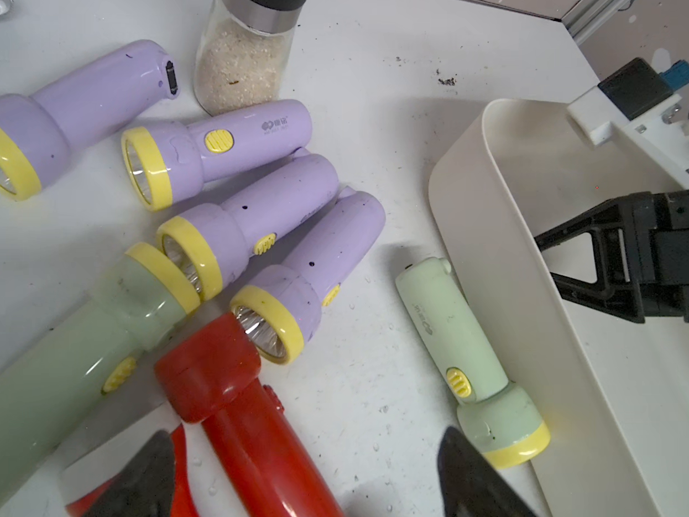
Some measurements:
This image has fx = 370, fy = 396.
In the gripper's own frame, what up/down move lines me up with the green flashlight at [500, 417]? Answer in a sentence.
In the gripper's own frame, the vertical correction needed to align with the green flashlight at [500, 417] is 10.1 cm down.
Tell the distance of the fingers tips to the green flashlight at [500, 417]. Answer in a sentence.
Measured at the fingertips, my distance to the green flashlight at [500, 417] is 17.5 cm.
